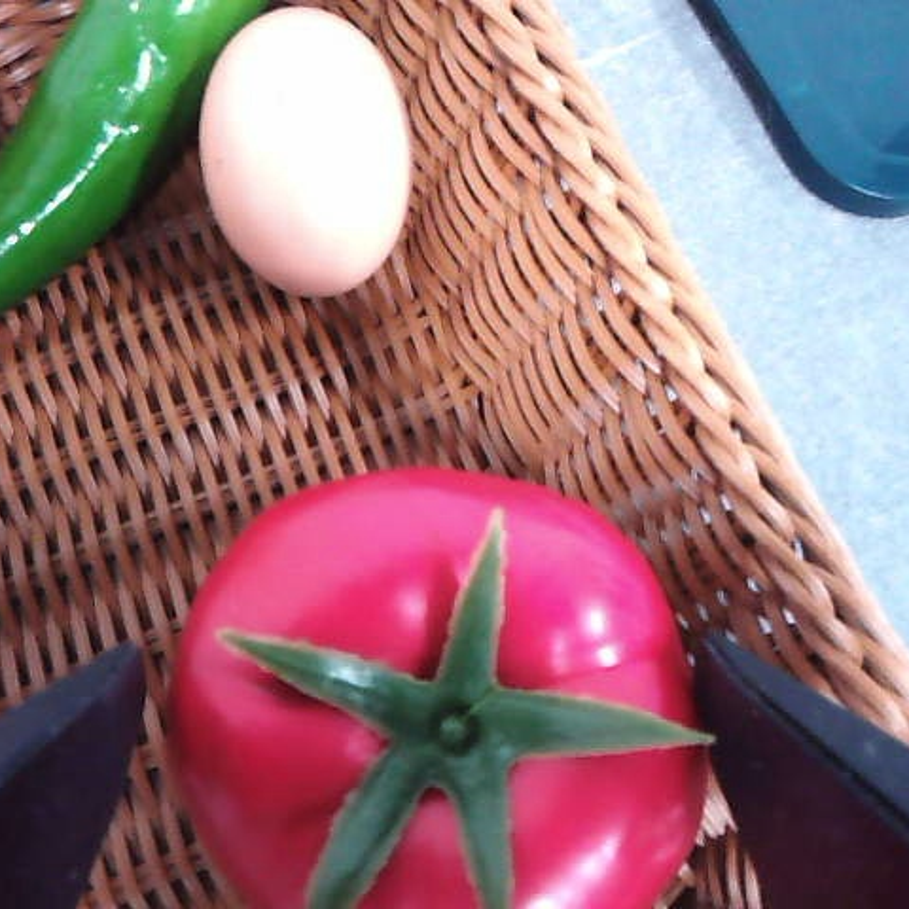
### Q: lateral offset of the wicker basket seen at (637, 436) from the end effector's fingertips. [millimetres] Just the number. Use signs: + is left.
-37

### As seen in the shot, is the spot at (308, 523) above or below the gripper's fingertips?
above

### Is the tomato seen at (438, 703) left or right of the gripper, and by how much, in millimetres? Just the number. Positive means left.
-1

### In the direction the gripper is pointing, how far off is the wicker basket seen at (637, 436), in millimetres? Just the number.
40

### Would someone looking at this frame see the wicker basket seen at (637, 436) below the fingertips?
no

